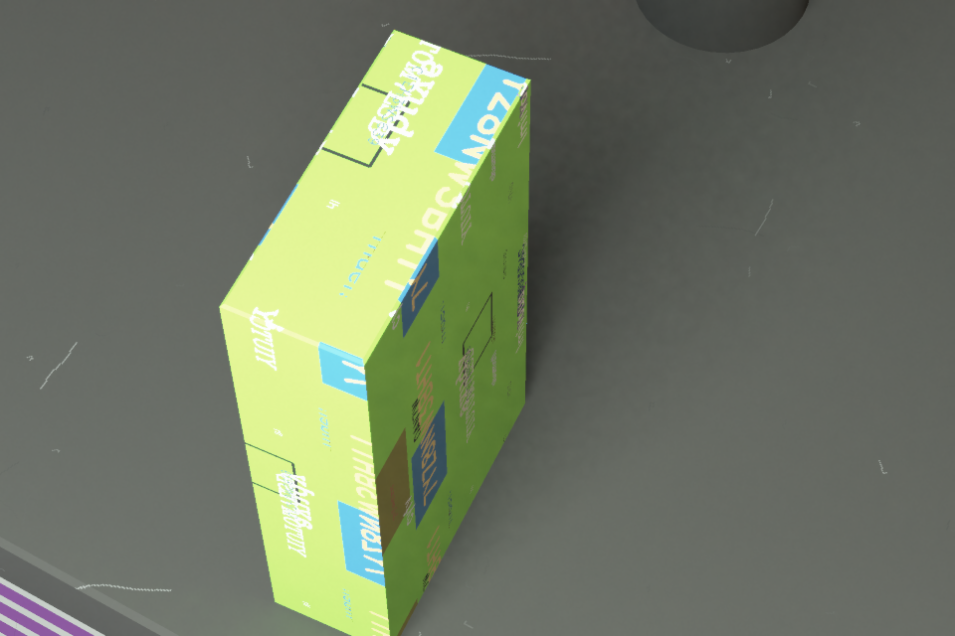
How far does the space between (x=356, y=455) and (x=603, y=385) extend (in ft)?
0.51

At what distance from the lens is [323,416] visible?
1.844ft

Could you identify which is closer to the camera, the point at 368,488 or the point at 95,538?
the point at 368,488

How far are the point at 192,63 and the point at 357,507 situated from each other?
23.4 cm

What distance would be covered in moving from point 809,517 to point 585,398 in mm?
76

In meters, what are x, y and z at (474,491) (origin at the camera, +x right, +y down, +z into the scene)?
(-0.001, 0.050, 0.687)

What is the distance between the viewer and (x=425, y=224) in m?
0.55

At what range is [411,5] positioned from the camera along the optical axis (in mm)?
790

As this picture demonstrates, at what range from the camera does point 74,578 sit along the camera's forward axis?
67.9 centimetres

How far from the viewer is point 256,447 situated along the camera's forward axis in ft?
1.95

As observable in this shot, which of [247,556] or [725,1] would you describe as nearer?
[247,556]

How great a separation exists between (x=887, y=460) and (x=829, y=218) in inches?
3.44

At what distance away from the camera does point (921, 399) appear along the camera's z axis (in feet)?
2.32

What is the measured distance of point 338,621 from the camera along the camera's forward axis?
66.4cm

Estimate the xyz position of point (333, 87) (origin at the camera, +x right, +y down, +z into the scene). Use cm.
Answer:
(-4.7, -7.5, 77.2)

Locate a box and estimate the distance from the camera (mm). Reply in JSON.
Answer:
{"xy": [386, 334], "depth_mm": 539}

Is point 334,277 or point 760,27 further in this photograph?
point 760,27

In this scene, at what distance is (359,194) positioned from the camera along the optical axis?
1.823 feet
